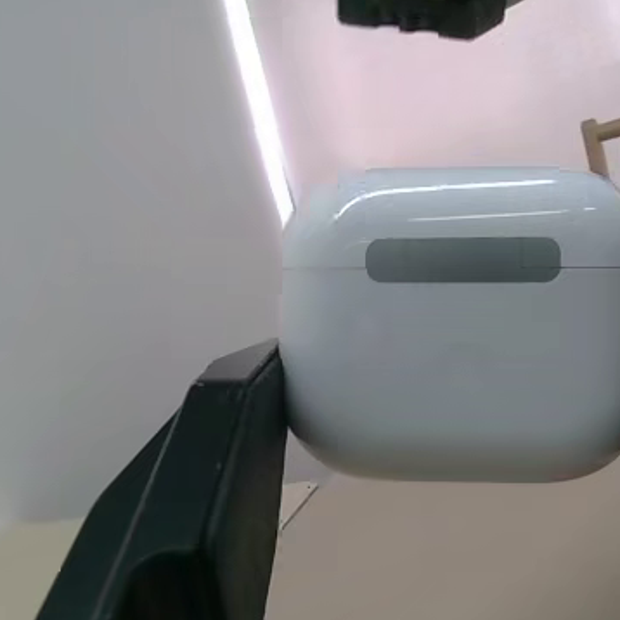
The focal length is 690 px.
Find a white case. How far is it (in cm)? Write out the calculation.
Pixel: (465, 305)
Edge pixels: (465, 170), (465, 480)
Size in the image = 480 - 170 = 310 px
True size ≈ 4.1 cm
Depth = focal length * true size / size in the image = 690 * 4.1 / 310 = 9.1 cm
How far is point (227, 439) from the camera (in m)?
0.071
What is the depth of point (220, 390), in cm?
8.0
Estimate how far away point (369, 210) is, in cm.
8.7
